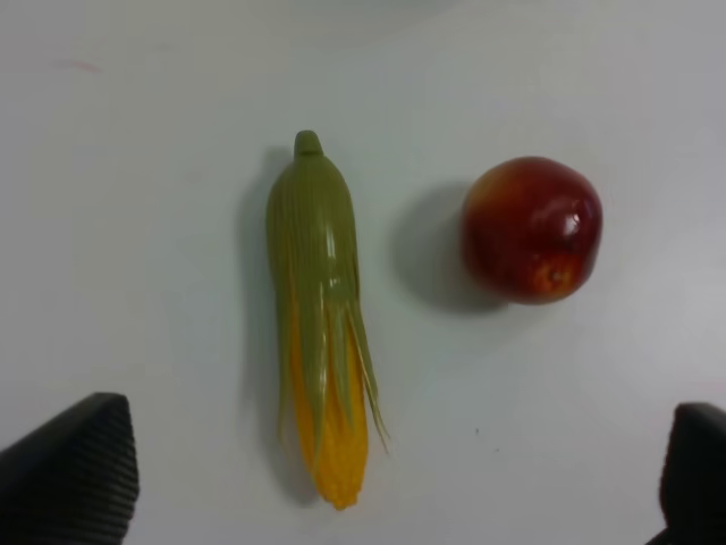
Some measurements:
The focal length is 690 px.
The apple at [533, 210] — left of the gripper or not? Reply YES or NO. NO
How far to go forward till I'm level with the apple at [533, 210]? about 21.8 cm
